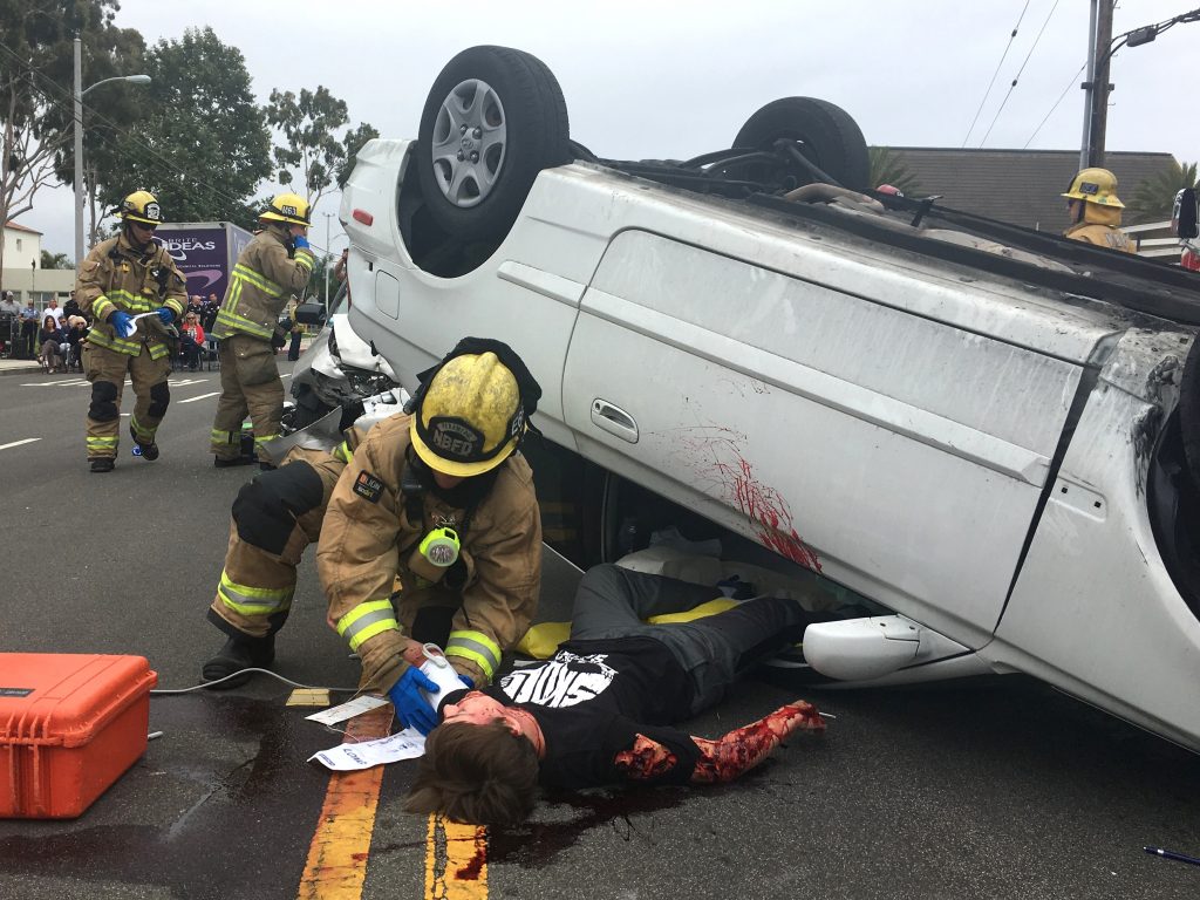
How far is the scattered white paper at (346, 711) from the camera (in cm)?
341.0
